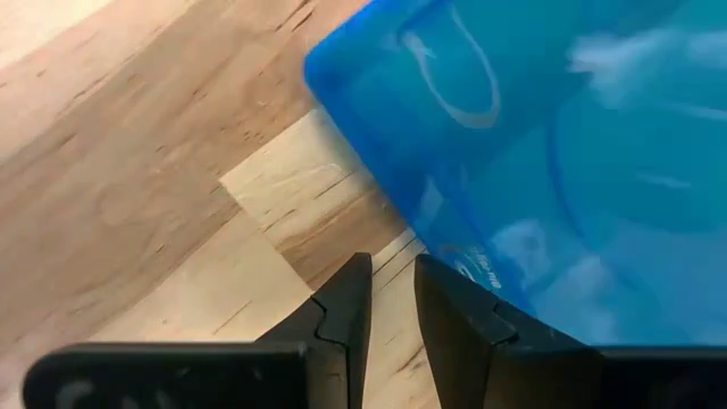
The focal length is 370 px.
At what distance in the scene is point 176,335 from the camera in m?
0.093

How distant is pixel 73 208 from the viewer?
8.2 cm

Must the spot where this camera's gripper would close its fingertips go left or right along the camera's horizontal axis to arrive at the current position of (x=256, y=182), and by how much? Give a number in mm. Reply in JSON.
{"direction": "left", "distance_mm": 37}

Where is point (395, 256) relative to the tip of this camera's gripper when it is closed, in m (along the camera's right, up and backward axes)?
(-0.002, 0.005, 0.004)

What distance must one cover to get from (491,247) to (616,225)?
4.2 centimetres

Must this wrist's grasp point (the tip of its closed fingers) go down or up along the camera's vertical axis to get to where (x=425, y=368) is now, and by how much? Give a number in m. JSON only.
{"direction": "down", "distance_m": 0.032}

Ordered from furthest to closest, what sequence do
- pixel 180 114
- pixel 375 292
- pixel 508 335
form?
pixel 375 292 → pixel 180 114 → pixel 508 335

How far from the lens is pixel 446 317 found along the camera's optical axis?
7.8 centimetres

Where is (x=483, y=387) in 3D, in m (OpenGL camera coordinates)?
(0.020, -0.031, -0.062)

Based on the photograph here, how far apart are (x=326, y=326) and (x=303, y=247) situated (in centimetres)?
3.7

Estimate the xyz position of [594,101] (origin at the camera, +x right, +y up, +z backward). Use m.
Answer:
(0.067, 0.031, -0.108)

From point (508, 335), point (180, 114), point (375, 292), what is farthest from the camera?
point (375, 292)

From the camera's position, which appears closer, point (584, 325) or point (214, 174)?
point (214, 174)

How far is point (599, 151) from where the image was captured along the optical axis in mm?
111

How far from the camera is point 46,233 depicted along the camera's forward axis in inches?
3.19

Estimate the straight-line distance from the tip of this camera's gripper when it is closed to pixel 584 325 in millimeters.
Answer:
63

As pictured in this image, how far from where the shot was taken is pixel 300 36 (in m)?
0.088

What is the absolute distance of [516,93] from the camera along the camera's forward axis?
4.07 inches

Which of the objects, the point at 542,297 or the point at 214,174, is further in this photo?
the point at 542,297

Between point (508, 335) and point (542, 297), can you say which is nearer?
point (508, 335)

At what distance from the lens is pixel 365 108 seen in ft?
0.314

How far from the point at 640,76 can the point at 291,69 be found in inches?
4.00

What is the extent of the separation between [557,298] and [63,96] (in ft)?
0.462

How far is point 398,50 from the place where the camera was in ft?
0.312

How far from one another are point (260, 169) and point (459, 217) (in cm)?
5.7

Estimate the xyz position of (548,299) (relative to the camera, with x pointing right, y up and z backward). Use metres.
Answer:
(0.057, -0.029, -0.115)

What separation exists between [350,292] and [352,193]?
0.100 feet
